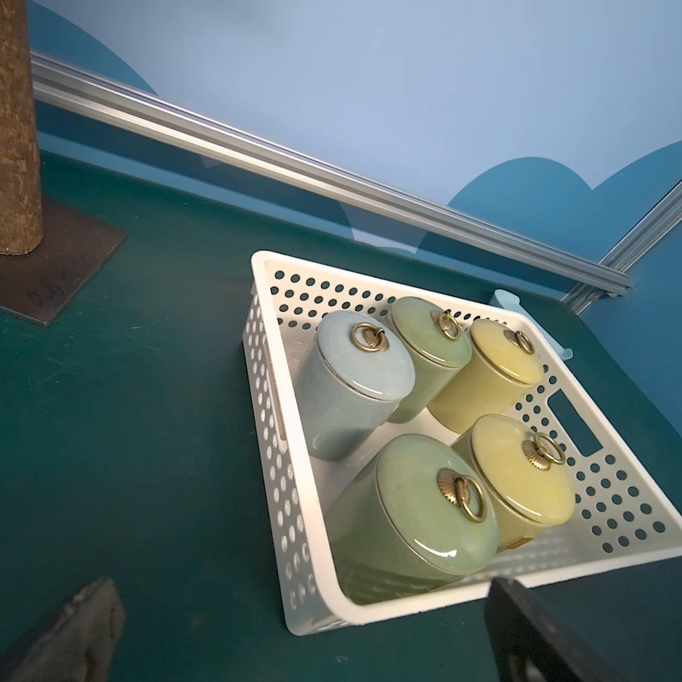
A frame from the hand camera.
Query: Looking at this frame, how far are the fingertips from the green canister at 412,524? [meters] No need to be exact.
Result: 0.11 meters.
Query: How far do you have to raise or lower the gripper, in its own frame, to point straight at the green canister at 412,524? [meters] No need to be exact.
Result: Down by 0.06 meters.
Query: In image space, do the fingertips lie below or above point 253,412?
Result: Below.
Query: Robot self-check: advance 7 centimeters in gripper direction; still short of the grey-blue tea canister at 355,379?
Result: Yes.
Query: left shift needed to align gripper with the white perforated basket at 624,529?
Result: No.
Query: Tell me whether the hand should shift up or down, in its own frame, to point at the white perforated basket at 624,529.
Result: Down.
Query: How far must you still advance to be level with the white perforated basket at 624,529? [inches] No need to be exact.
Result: 7 inches.
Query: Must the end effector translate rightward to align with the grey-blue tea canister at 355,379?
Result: Yes.
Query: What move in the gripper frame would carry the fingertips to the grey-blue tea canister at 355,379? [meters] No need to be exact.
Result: Right by 0.03 meters; down by 0.03 meters; forward by 0.15 meters.
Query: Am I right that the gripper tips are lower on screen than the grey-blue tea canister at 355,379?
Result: Yes.
